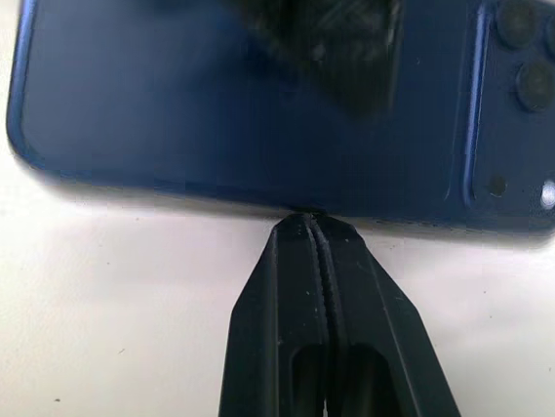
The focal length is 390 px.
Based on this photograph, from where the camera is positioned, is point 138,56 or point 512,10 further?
point 512,10

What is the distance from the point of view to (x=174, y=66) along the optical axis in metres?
0.085

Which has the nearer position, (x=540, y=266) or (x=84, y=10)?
(x=84, y=10)

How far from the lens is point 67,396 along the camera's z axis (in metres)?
0.086

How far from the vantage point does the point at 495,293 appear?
0.116 m

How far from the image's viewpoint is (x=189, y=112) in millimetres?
85

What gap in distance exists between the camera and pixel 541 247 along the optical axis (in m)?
0.126

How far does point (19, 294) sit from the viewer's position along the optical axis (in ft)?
0.279

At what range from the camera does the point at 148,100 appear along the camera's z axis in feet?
0.274

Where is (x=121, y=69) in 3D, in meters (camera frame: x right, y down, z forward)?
(-0.034, -0.030, 0.083)

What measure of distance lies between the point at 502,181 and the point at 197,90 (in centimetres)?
8.8

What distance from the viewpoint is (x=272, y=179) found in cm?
8.9

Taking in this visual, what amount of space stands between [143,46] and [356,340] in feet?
0.245

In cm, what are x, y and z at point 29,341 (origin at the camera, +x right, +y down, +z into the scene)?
(-5.5, 3.0, 8.5)

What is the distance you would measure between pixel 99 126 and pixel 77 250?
29 millimetres

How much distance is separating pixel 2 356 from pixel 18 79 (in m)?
0.060

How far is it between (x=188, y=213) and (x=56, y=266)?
0.032 metres

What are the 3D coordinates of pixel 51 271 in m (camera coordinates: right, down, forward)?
(-0.052, 0.014, 0.087)

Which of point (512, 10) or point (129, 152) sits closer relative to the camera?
point (129, 152)

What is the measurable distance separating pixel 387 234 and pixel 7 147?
0.322 feet

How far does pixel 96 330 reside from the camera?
8.8 cm
